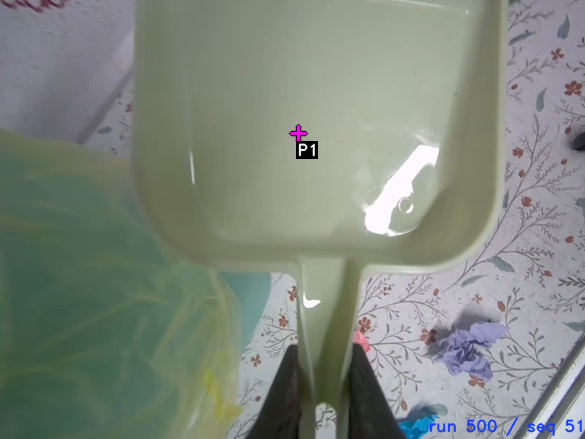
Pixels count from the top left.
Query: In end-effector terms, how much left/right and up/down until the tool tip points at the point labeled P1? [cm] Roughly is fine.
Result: Left: 1cm and up: 7cm
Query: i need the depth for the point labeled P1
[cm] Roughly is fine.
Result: 10cm
